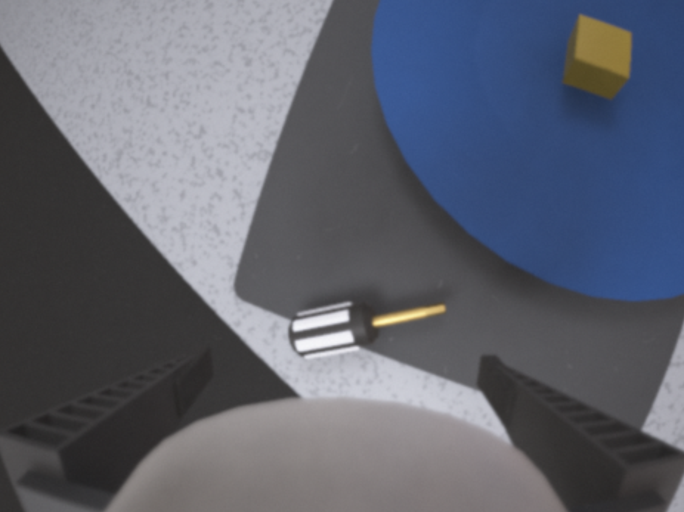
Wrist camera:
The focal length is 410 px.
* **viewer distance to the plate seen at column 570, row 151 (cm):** 18.9
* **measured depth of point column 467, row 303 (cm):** 20.6
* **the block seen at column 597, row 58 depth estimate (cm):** 15.9
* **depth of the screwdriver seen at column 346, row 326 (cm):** 19.9
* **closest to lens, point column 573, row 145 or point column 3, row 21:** point column 573, row 145
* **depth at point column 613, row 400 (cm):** 18.0
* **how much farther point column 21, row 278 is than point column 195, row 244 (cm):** 138.1
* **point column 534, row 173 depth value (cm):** 19.2
